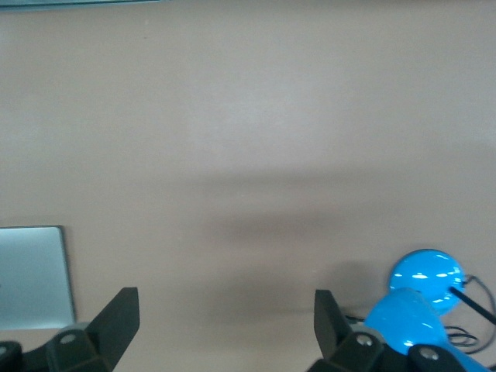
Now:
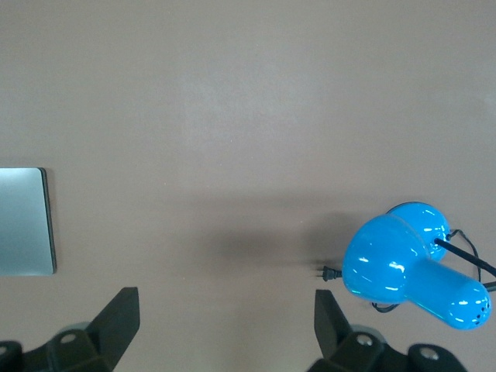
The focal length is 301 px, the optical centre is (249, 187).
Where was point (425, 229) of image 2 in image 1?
[438, 275]
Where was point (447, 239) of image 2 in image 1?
[462, 287]
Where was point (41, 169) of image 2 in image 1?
[59, 227]
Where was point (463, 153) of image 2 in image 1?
[475, 200]
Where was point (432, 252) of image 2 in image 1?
[445, 298]
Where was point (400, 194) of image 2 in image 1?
[412, 242]
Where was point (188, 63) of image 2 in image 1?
[199, 122]
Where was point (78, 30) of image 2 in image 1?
[91, 93]
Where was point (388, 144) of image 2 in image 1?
[399, 194]
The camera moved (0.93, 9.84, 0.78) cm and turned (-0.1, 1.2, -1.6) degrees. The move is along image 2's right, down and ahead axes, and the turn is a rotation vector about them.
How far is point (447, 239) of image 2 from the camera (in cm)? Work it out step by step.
Same point in image 1: (462, 287)
Lens distortion: small
Corrected for the turn = (462, 287) rotated by (0.1, -1.2, 1.6) degrees = (450, 291)
Parallax in y = 291 - 239 = 52 px
Pixels from centre = 291 - 187 = 104 px
Depth = (focal length * move down - pixels from centre * move ahead) / parallax = (301 * 9.84 - 104 * 0.78) / 52 = (2961.84 - 81.12) / 52 = 2880.72 / 52 = 55.4 cm
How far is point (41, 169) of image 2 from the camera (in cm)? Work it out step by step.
Same point in image 1: (59, 227)
Lens distortion: small
Corrected for the turn = (59, 227) rotated by (0.1, -1.2, 1.6) degrees = (49, 222)
Parallax in y = 222 - 169 = 53 px
Pixels from centre = 222 - 187 = 35 px
Depth = (focal length * move down - pixels from centre * move ahead) / parallax = (301 * 9.84 - 35 * 0.78) / 53 = (2961.84 - 27.3) / 53 = 2934.54 / 53 = 55.4 cm
